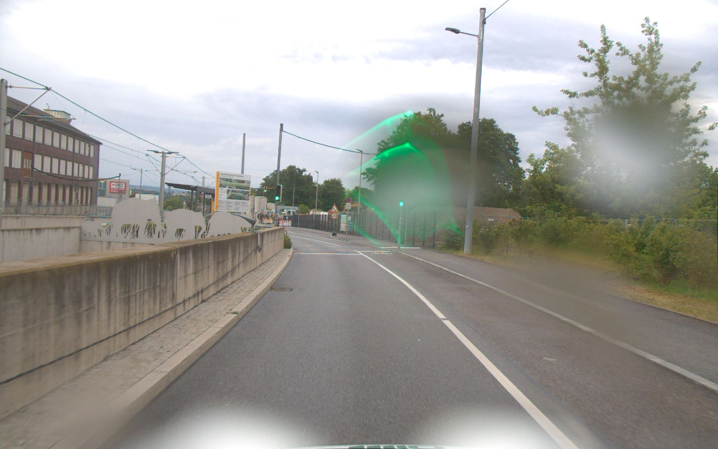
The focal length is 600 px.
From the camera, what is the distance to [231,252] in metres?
12.3

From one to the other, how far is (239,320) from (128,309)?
2.81m

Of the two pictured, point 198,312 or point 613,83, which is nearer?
point 198,312

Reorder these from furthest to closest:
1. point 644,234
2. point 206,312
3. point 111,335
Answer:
point 644,234 → point 206,312 → point 111,335

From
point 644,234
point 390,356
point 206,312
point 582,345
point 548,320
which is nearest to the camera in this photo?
point 390,356

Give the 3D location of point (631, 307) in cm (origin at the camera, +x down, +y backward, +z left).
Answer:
(153, -1112, -490)

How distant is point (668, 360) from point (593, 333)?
1798 mm

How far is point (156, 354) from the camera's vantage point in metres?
6.15

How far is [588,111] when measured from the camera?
32.7 m

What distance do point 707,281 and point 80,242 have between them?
2535cm

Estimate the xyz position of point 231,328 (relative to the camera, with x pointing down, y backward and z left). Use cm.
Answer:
(141, -825, 182)

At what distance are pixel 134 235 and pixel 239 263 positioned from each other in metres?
17.0

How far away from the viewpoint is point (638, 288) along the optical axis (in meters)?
14.5

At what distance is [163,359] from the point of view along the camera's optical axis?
600cm

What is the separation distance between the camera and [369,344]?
755 cm

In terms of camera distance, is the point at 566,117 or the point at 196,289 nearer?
the point at 196,289

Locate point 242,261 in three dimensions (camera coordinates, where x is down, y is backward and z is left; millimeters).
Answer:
(894, -13994, 2825)

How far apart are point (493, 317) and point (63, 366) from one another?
268 inches

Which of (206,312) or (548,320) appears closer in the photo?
(206,312)

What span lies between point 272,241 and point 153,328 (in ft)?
46.4

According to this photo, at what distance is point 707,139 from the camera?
111 ft

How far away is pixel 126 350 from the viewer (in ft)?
20.1

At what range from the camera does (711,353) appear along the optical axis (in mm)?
7257
